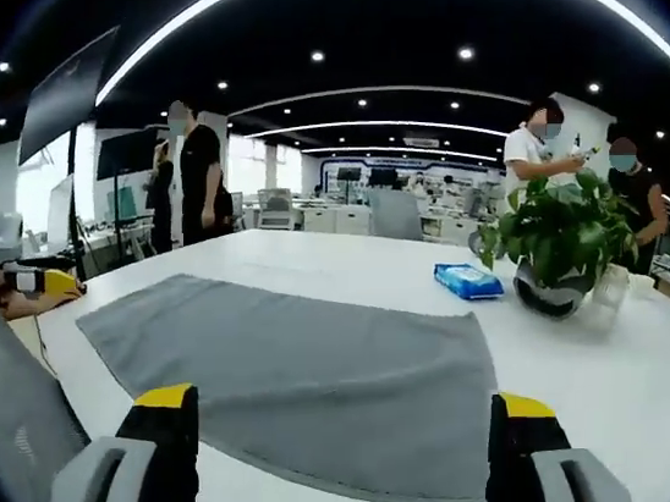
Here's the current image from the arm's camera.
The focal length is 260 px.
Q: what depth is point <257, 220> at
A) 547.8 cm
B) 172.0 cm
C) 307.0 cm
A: C) 307.0 cm
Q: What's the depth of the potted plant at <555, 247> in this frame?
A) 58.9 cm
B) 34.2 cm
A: B) 34.2 cm
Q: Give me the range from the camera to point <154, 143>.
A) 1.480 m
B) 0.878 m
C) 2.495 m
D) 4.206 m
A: A) 1.480 m
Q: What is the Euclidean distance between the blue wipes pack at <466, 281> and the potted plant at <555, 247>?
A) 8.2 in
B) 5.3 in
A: A) 8.2 in
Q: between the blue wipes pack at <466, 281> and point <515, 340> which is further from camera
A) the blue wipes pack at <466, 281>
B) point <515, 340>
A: A) the blue wipes pack at <466, 281>
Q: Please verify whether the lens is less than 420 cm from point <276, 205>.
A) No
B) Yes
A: B) Yes
